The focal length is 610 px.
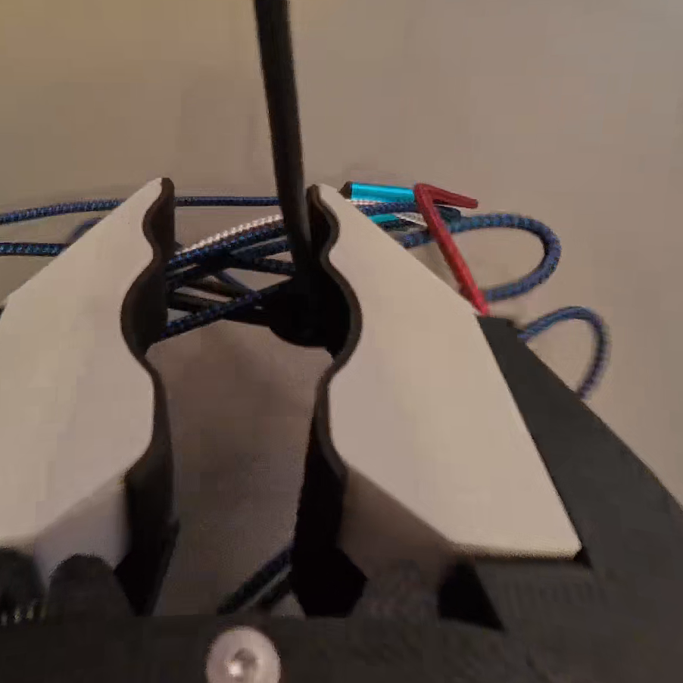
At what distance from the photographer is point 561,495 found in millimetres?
76

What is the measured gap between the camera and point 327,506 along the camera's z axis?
0.262ft

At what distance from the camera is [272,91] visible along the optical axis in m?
0.090

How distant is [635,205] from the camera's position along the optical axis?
26.1cm

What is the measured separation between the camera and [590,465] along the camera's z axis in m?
0.080

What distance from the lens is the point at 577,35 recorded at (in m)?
0.316

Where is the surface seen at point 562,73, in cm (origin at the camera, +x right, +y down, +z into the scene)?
(10.3, -13.2, 29.9)

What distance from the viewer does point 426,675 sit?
56 millimetres

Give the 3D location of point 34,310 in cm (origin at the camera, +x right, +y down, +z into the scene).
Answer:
(-4.7, -0.5, 8.7)

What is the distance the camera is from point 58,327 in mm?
85

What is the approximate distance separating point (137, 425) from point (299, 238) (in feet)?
0.177

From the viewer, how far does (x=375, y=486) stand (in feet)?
0.239

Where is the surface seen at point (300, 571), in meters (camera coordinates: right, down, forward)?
(-0.014, 0.060, 0.178)
